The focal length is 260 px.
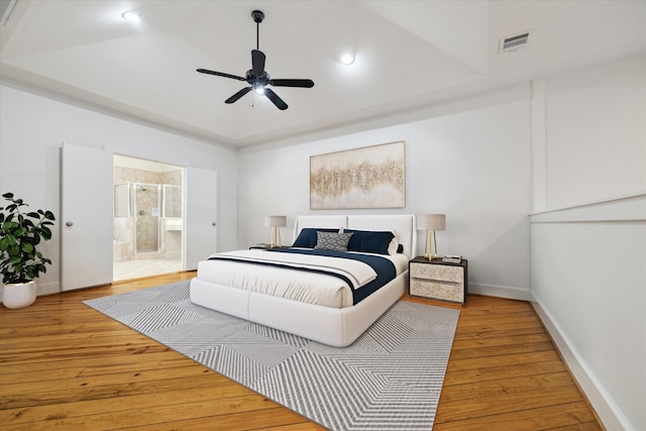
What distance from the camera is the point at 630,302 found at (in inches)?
44.3

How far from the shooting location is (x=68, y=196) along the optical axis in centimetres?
356

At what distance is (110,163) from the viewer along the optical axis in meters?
3.97

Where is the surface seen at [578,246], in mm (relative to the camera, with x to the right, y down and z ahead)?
(1681, 206, 1705)

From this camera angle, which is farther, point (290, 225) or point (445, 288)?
point (290, 225)

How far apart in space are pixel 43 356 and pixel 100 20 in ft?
10.3

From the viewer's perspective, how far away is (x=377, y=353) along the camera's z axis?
1906 millimetres

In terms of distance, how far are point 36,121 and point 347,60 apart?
13.6 feet

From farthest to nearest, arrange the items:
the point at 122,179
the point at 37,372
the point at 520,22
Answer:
the point at 122,179, the point at 520,22, the point at 37,372

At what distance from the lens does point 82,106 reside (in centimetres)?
375

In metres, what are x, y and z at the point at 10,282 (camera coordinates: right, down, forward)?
(-3.55, 0.76, 2.95)

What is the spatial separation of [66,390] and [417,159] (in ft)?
13.7

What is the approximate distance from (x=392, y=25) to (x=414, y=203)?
227 centimetres

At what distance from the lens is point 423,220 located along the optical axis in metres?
3.31

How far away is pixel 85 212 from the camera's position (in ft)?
12.2

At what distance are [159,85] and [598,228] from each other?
5.02 metres

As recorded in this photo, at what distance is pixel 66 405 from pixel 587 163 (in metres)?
4.79

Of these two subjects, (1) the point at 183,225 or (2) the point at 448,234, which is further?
(1) the point at 183,225

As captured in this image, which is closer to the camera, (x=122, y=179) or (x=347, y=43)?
(x=347, y=43)

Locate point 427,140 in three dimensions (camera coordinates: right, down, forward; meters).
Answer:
(1.53, -1.09, 3.79)

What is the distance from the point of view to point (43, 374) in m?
1.66

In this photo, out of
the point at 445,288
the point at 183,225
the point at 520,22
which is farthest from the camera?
the point at 183,225

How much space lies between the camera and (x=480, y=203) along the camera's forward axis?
3424mm
